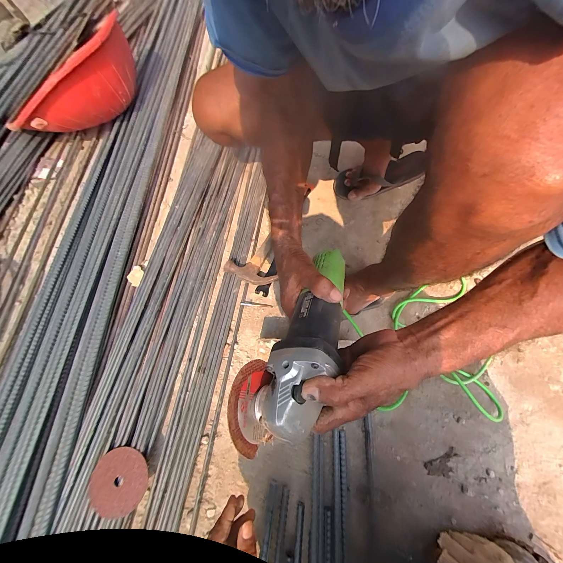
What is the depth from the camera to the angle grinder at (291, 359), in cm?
29.0
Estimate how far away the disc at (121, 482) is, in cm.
42.1
